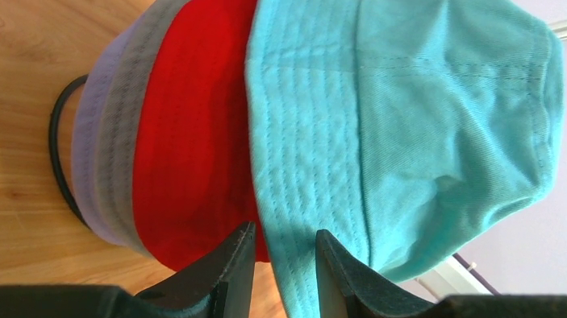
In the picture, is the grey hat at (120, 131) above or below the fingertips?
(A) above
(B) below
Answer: A
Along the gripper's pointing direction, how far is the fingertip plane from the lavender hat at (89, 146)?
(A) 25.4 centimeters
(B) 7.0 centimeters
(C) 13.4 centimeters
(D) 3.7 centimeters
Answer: D
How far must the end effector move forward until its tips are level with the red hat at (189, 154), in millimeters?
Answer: 19 millimeters
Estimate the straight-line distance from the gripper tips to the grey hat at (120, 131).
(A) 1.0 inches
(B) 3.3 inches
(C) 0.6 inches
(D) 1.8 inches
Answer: B
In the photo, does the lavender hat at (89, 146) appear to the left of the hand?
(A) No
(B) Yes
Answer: B
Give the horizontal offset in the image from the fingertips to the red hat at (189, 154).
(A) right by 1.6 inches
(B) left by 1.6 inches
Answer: B
